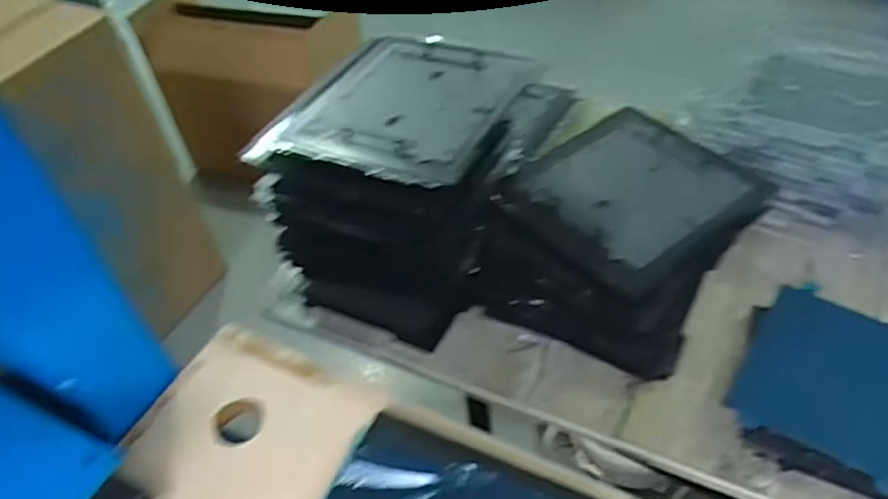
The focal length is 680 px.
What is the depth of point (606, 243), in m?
0.768
